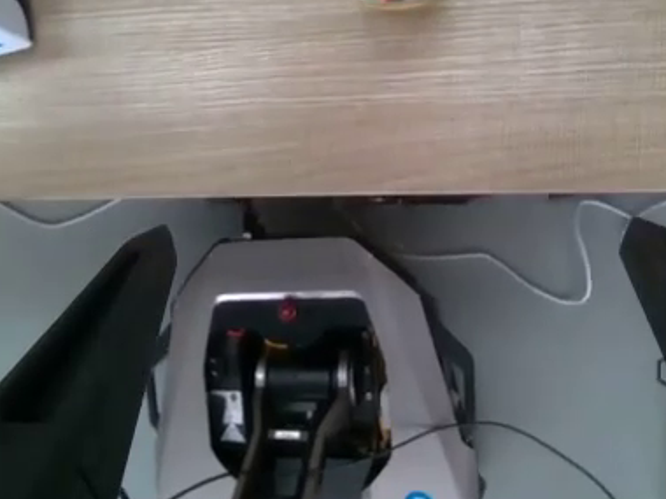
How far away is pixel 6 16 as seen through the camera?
0.414m

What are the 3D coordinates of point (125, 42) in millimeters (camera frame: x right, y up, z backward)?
(-149, 149, -421)

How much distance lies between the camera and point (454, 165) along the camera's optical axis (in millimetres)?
379

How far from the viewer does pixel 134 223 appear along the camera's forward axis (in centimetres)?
121.4

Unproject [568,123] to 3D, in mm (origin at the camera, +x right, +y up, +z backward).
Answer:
(150, 80, -361)

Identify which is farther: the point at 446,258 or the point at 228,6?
the point at 446,258

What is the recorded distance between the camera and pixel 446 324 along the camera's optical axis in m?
1.105

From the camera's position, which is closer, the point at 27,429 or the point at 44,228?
the point at 27,429

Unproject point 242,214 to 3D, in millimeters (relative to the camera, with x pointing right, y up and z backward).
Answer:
(-178, 69, -1151)

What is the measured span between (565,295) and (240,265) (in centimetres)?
59.7

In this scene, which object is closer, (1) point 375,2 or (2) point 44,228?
(1) point 375,2

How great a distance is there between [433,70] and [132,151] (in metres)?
0.223

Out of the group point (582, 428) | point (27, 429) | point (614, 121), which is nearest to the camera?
point (27, 429)

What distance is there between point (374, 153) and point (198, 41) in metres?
0.148

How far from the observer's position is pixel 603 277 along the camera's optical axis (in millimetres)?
1034

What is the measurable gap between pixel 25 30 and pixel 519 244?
0.876m

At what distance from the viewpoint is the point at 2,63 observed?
0.444 metres

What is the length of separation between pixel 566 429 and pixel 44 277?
1.135 metres

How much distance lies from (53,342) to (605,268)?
1.092 metres

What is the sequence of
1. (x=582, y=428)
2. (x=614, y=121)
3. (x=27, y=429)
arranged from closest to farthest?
(x=27, y=429), (x=614, y=121), (x=582, y=428)

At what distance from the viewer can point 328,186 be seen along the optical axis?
15.67 inches

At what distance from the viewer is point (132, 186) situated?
42.9 centimetres

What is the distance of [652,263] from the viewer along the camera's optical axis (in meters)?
0.109
